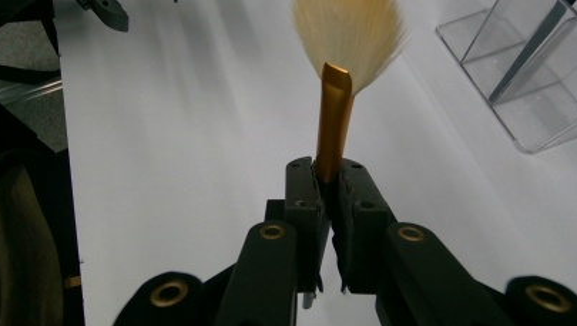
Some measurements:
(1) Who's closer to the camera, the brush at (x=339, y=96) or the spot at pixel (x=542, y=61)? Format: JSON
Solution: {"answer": "brush at (x=339, y=96)"}
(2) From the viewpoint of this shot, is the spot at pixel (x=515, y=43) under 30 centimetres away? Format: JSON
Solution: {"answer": true}
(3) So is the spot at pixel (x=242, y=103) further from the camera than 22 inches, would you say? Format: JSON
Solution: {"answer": false}
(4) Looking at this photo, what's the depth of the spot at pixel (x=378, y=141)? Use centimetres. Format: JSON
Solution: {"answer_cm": 22.5}
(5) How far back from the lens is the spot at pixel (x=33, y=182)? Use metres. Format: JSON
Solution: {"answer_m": 0.358}
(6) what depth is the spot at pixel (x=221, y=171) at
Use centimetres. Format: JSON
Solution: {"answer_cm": 23.1}
